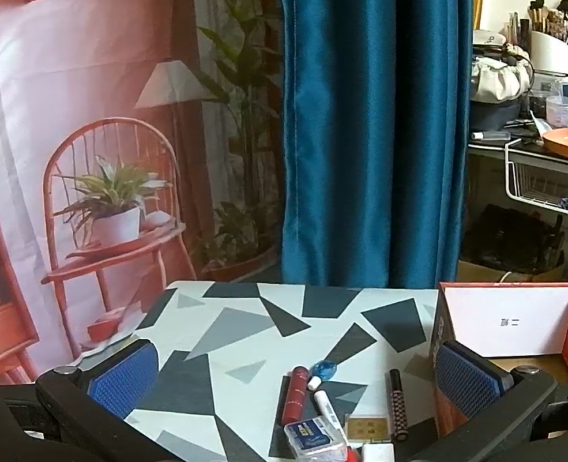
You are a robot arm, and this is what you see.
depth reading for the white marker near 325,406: 51.4 centimetres.
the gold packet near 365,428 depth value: 49.3 centimetres.
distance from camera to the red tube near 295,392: 53.7 centimetres.
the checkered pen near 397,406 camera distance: 50.1 centimetres.
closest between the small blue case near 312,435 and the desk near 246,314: The small blue case.
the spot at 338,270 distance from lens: 84.2 centimetres.
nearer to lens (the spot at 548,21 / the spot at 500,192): The spot at 548,21.
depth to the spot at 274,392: 56.5 centimetres.
